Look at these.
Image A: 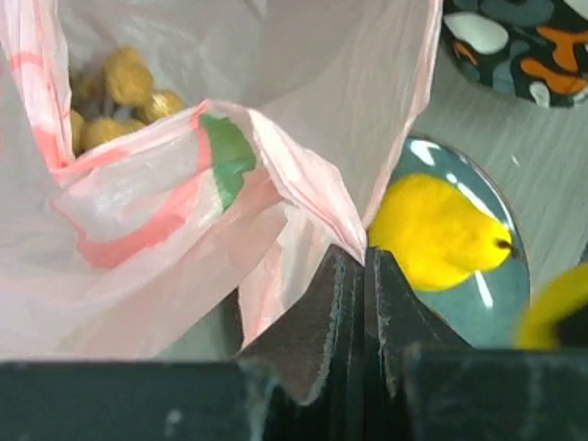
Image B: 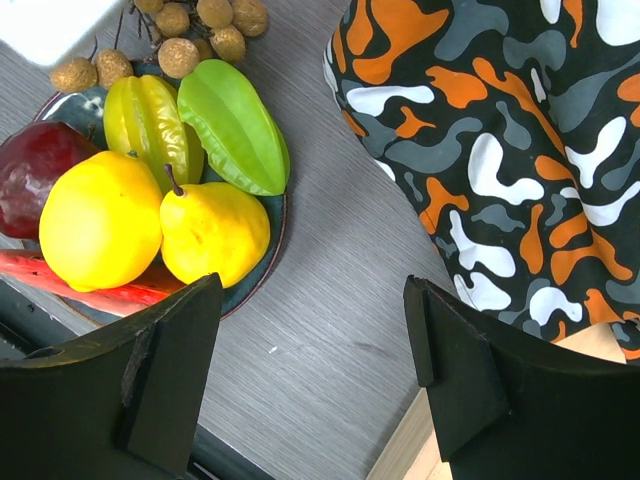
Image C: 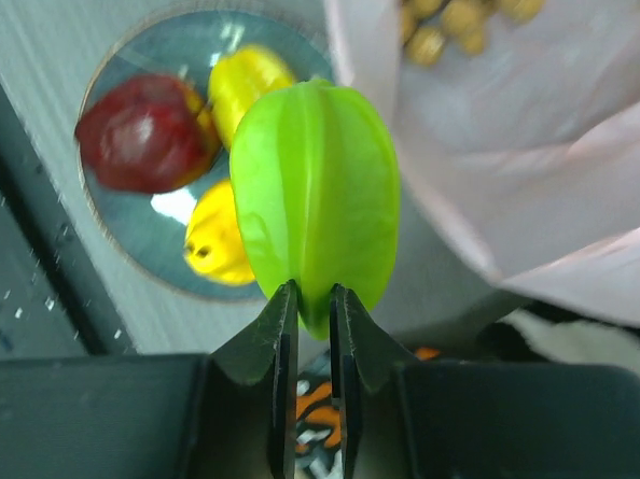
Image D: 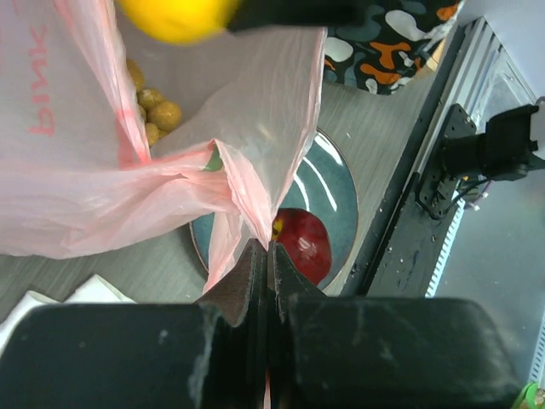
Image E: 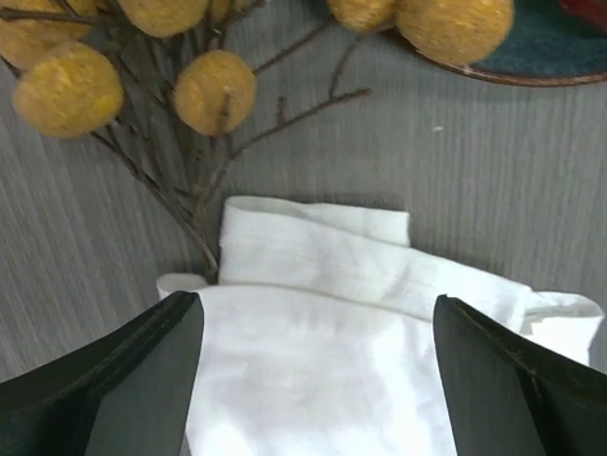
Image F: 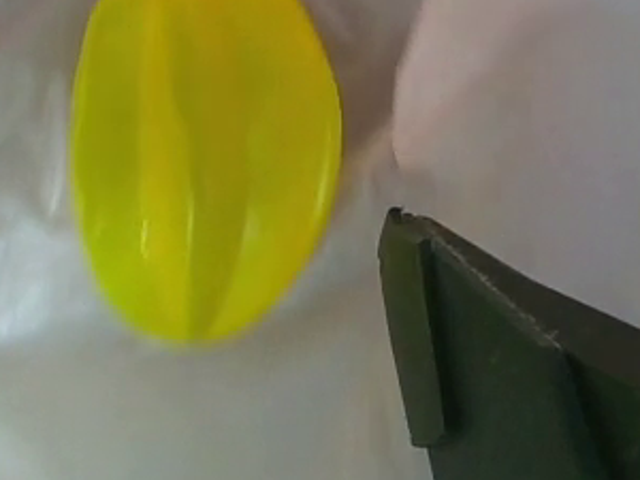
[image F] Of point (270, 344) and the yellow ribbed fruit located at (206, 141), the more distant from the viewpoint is point (270, 344).
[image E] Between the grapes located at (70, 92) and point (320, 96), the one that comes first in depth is the grapes located at (70, 92).
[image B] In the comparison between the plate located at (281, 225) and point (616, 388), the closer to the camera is point (616, 388).
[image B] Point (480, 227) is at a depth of 26.7 centimetres.
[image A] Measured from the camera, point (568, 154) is 47.9 centimetres away.
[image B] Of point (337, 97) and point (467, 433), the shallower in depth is point (467, 433).
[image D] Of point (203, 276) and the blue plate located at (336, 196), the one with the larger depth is the blue plate located at (336, 196).
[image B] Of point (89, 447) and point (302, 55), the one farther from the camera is point (302, 55).
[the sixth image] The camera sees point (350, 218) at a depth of 23.8 centimetres.
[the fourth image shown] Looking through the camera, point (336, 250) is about 40.0 centimetres away.
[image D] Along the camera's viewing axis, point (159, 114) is 28.4 centimetres out.
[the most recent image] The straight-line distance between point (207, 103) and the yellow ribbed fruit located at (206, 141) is 0.8 centimetres.
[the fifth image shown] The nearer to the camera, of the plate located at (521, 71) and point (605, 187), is the plate located at (521, 71).
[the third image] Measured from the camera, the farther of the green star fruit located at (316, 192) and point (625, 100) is point (625, 100).
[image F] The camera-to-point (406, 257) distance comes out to 15.1 centimetres.
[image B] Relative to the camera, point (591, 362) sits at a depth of 7.1 centimetres.
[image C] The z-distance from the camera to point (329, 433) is 26.3 centimetres.
